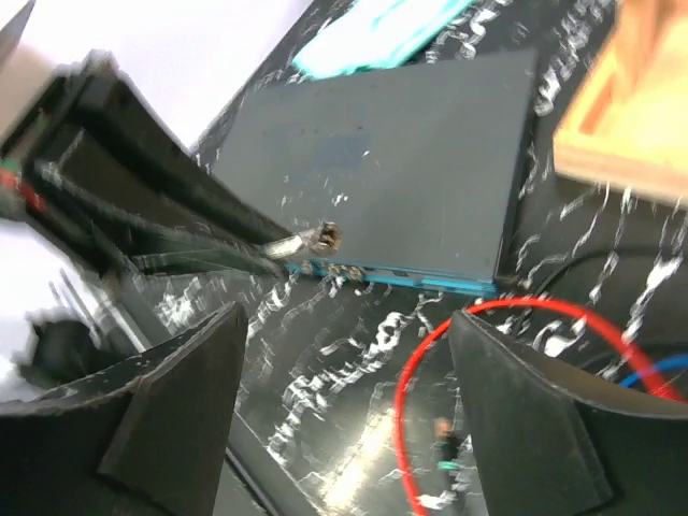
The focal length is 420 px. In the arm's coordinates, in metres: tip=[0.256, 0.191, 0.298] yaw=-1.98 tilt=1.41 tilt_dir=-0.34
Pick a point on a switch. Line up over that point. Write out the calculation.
Switch: pixel (398, 151)
Spot straight below the gripper: (474, 428)
Gap right in the image ≈ -0.033 m
Gap up in the image ≈ 0.300 m
Image right, in the arm's axes = (cos(yaw), sin(yaw)) = (cos(-1.98), sin(-1.98)) = (-0.398, -0.917)
Image up, in the arm's axes = (-sin(yaw), cos(yaw)) = (0.917, -0.398)
Move = gap right * image right + gap up * image up = -0.033 * (-0.398, -0.917) + 0.300 * (0.917, -0.398) = (0.288, -0.089) m
Goal = tip + move = (0.256, 0.191) + (0.288, -0.089) = (0.544, 0.102) m
Length of the move = sqrt(0.288^2 + (-0.089)^2) = 0.301 m
Lined up before the move (within 0.02 m)? 0.301 >= 0.02, so no
